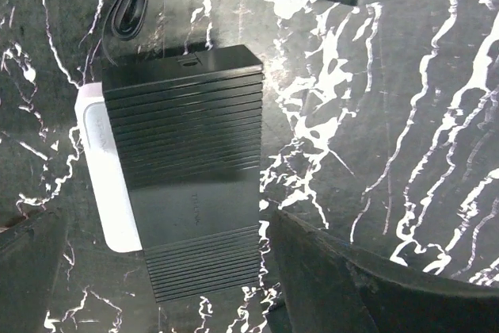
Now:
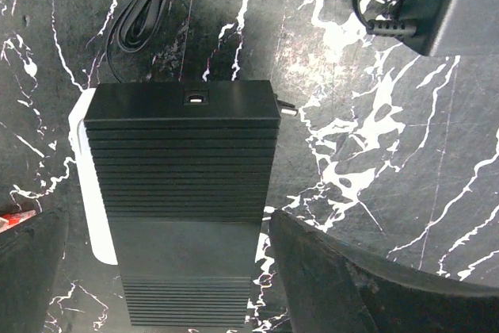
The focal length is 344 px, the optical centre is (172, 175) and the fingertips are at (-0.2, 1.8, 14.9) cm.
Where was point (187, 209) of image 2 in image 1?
[198, 164]
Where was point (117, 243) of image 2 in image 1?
[138, 213]
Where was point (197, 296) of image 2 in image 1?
[213, 256]
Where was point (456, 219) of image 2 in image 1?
[408, 151]
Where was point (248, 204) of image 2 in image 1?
[248, 149]
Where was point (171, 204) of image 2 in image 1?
[183, 161]
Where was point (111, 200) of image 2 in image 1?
[130, 168]
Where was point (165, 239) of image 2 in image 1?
[180, 199]
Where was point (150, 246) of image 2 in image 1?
[168, 211]
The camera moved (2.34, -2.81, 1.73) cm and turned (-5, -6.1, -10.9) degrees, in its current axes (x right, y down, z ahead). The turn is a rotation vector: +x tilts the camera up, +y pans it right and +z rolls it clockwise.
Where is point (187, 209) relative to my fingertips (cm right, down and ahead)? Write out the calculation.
Match in image 1: (198, 164)
Lens distortion: small
Without the rotation = (198, 164) rotated by (5, 6.1, 10.9) degrees = (240, 142)
Disparity in y = 142 − 209 = -67 px
Pixels from centre = 142 − 175 = -33 px
Depth = (focal length × move down − pixels from centre × move ahead) ÷ disparity = (344 × (-2.81) − (-33) × 1.73) ÷ (-67) = (-966.64 − (-57.09)) ÷ (-67) = -909.55 ÷ (-67) = 13.6 cm
Right of the camera = (x − centre x) × depth ÷ focal length = (187 − 172) × 13.6 ÷ 344 = 0.6 cm
Down from the camera = (y − centre y) × depth ÷ focal length = (209 − 175) × 13.6 ÷ 344 = 1.3 cm
Offset = (right, down, depth) − fingertips = (0.6, 1.3, 13.6) − (-0.2, 1.8, 14.9) = (0.8, -0.5, -1.3) cm
Between the fingers? maybe
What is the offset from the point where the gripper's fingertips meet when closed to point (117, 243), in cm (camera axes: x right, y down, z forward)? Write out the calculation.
Match in image 1: (138, 213)
Lens distortion: small
Without the rotation = (138, 213) rotated by (5, 6.1, 10.9) degrees = (171, 179)
Disparity in y = 179 − 243 = -64 px
Pixels from centre = 179 − 175 = 4 px
Depth = (focal length × move down − pixels from centre × move ahead) ÷ disparity = (344 × (-2.81) − 4 × 1.73) ÷ (-64) = (-966.64 − 6.92) ÷ (-64) = -973.56 ÷ (-64) = 15.2 cm
Right of the camera = (x − centre x) × depth ÷ focal length = (117 − 172) × 15.2 ÷ 344 = -2.4 cm
Down from the camera = (y − centre y) × depth ÷ focal length = (243 − 175) × 15.2 ÷ 344 = 3.0 cm
Offset = (right, down, depth) − fingertips = (-2.4, 3.0, 15.2) − (-0.2, 1.8, 14.9) = (-2.2, 1.2, 0.3) cm
Between the fingers? maybe
